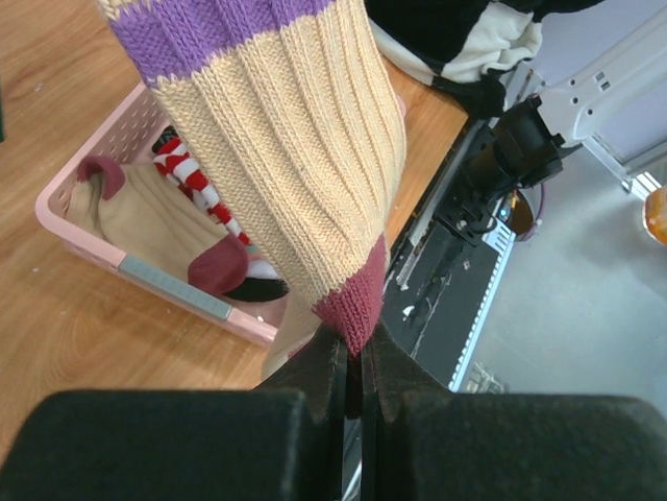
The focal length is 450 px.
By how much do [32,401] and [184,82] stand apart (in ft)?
1.09

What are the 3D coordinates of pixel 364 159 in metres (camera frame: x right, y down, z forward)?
(0.008, -0.024, 0.121)

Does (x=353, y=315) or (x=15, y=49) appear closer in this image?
(x=353, y=315)

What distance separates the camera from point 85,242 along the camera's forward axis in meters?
0.30

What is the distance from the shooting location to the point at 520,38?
1.970ft

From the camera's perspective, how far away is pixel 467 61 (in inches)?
23.24

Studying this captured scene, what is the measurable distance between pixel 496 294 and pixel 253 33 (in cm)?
51.2

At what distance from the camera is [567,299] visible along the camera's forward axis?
600 millimetres

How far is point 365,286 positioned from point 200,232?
0.27 meters

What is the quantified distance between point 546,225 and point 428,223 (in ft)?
0.70

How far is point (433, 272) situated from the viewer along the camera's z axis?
1.704 feet

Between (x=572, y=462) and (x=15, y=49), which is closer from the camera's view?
(x=572, y=462)

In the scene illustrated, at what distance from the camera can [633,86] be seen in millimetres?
398

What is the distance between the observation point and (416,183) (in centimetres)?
55.9

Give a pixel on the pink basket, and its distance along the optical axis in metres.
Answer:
[78,233], 0.303 metres

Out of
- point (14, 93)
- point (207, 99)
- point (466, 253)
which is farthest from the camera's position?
point (466, 253)

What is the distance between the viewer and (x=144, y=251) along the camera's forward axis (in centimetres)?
36.8

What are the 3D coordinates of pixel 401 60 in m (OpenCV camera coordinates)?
(0.093, -0.258, 0.607)

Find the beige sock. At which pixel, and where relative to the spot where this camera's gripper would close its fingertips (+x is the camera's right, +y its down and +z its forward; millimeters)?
[297,157], offset (-16, -42, -44)
